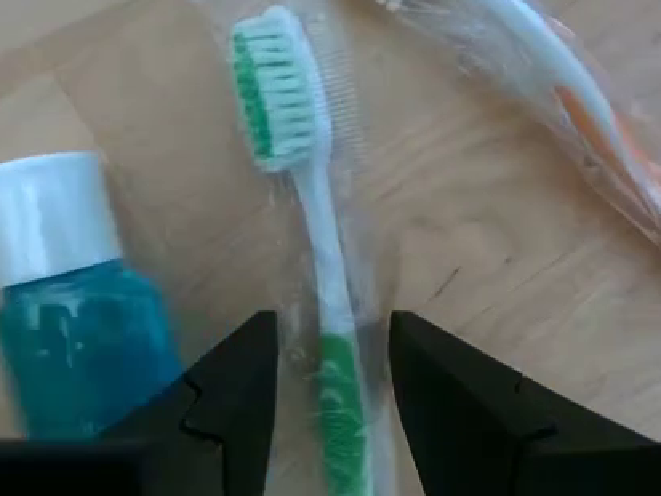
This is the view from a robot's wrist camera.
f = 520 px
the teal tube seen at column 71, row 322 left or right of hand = left
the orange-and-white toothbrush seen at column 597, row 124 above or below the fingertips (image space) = above
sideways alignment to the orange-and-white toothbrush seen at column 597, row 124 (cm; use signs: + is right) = 6
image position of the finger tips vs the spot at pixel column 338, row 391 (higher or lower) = higher
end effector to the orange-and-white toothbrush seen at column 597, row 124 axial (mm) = 13
